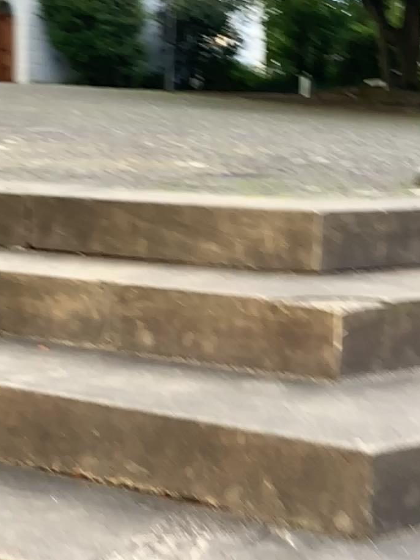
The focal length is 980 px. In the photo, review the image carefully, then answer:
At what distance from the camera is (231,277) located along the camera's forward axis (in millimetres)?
2139

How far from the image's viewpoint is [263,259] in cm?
227

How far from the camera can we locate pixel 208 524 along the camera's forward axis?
153cm

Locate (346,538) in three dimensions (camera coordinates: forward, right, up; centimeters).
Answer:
(150, 21, -40)

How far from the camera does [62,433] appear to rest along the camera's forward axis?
1.75 m

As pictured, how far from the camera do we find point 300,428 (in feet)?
5.23

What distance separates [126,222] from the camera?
2437 mm

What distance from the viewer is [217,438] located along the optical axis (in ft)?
5.27

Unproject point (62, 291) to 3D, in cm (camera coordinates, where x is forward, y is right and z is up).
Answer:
(218, -33, -3)

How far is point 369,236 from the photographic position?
235 cm

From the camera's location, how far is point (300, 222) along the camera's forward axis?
2.31 meters

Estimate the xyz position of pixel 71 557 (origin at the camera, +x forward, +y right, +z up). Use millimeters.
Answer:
(1413, -200, -399)
